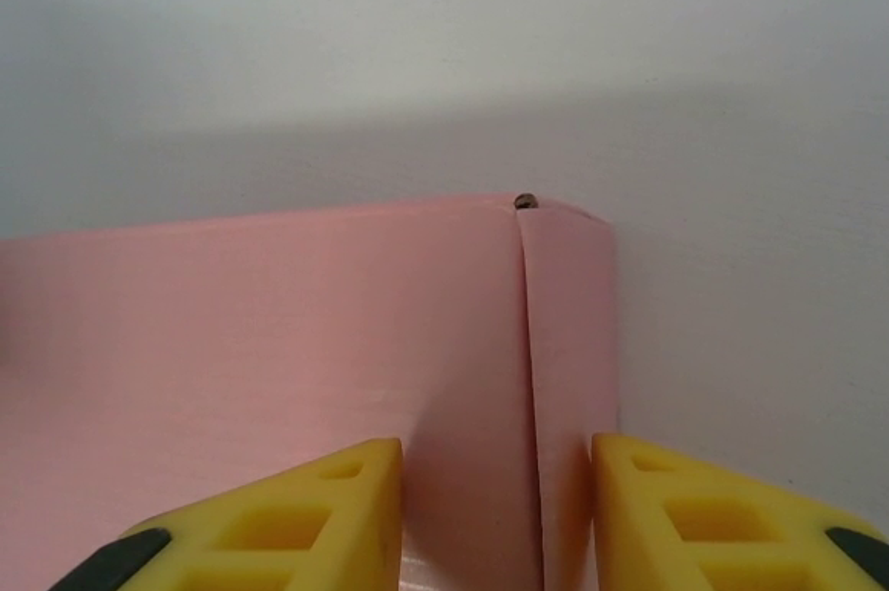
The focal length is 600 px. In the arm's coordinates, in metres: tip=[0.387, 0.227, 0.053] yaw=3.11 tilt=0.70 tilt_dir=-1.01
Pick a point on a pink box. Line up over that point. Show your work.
Pink box: pixel (186, 362)
Going straight down, the gripper lands at: (500, 466)
Error right in the picture ≈ -0.058 m
Error up in the picture ≈ 0.015 m
Picture right, in the arm's axes = (cos(yaw), sin(yaw)) = (cos(3.11), sin(3.11)) = (-1.000, 0.032)
Picture up, in the arm's axes = (-sin(yaw), cos(yaw)) = (-0.032, -1.000)
Move = error right × picture right + error up × picture up = -0.058 × (-1.000, 0.032) + 0.015 × (-0.032, -1.000) = (0.058, -0.017) m
Goal = tip + move = (0.387, 0.227) + (0.058, -0.017) = (0.445, 0.210) m
Length of the move = √(0.058² + (-0.017)²) = 0.060 m
Already lined up (within 0.02 m)? 0.060 ≥ 0.02, so no
